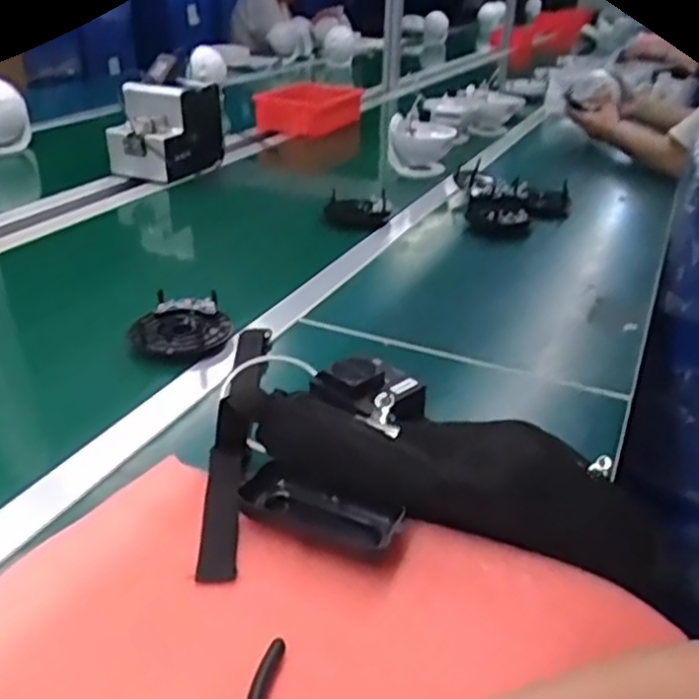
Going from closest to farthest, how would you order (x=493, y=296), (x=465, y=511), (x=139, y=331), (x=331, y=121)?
1. (x=465, y=511)
2. (x=139, y=331)
3. (x=493, y=296)
4. (x=331, y=121)

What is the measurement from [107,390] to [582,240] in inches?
38.03

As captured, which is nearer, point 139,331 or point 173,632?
point 173,632

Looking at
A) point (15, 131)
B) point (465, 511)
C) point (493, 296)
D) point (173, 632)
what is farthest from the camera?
point (15, 131)

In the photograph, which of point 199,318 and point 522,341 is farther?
point 522,341

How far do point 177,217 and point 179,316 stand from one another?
68.3 centimetres

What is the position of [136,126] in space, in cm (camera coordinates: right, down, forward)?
(-36.8, -38.6, 121.4)

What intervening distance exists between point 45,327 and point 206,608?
109.1 centimetres

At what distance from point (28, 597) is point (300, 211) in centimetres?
85.2

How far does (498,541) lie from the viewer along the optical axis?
18.10 inches

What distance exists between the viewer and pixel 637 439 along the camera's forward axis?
3.744ft

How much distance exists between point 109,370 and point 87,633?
1.08m

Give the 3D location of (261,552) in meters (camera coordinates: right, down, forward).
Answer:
(-0.058, 0.133, 0.460)

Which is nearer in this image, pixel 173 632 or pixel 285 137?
pixel 173 632

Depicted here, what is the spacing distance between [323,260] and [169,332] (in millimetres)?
482

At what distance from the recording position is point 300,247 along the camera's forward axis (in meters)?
1.19

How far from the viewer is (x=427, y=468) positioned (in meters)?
0.47

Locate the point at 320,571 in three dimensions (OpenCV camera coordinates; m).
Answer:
(-0.019, 0.141, 0.445)

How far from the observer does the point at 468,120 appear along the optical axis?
173.0 cm

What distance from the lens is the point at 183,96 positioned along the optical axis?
1201mm

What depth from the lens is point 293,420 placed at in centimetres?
49.5

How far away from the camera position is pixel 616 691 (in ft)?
1.03

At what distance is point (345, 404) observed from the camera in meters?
0.58
